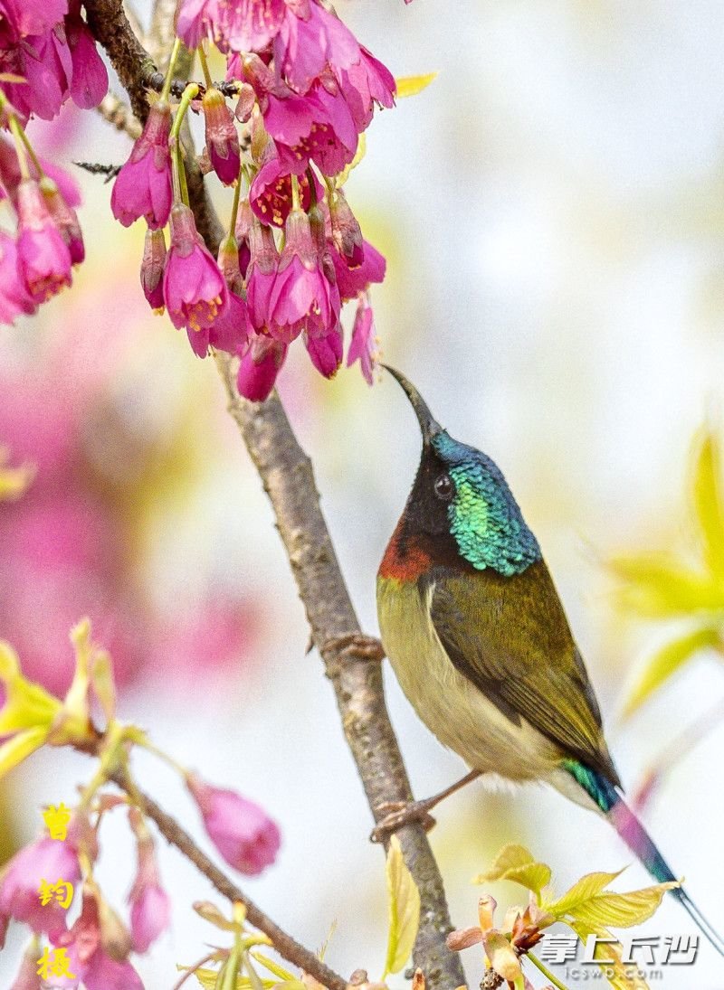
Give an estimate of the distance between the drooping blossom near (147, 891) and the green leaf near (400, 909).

41 mm.

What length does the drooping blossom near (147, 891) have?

21 mm.

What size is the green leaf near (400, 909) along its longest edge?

21 mm.

